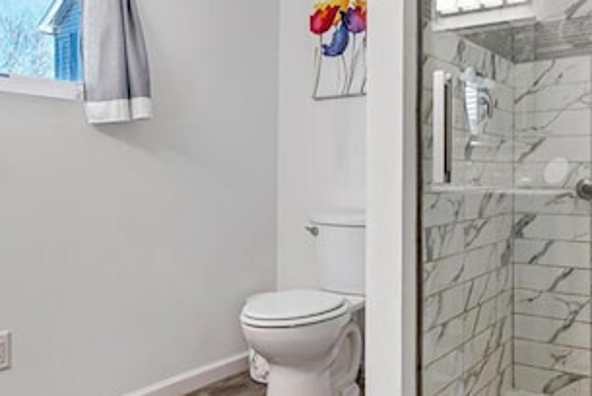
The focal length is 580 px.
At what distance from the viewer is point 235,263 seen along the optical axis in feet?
9.11

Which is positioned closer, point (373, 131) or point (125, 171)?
point (373, 131)

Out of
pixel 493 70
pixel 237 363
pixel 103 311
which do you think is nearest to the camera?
pixel 493 70

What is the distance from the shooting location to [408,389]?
1587 mm

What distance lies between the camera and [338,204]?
273 cm

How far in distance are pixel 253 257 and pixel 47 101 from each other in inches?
45.5

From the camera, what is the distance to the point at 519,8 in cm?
193

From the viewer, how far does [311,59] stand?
9.20 feet

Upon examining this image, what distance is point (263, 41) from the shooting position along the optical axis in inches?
112

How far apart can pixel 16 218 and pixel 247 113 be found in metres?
1.11

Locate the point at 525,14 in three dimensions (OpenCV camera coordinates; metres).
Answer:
(0.82, -0.65, 1.95)

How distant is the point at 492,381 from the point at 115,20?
74.4 inches

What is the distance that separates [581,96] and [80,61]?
1.82 metres

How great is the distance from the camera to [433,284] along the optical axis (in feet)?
5.48

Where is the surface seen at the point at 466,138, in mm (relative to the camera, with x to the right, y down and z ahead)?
(528, -182, 1720)

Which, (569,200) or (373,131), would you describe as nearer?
(373,131)

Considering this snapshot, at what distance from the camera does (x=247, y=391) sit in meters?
2.57

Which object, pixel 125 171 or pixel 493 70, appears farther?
pixel 125 171

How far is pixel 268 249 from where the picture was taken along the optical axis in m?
2.93

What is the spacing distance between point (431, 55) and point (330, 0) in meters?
1.16

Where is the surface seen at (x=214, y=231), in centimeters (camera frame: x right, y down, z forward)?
(-34, 15, 268)

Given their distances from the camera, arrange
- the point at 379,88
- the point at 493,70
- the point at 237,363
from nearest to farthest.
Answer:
the point at 379,88 → the point at 493,70 → the point at 237,363

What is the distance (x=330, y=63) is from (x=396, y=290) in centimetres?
147
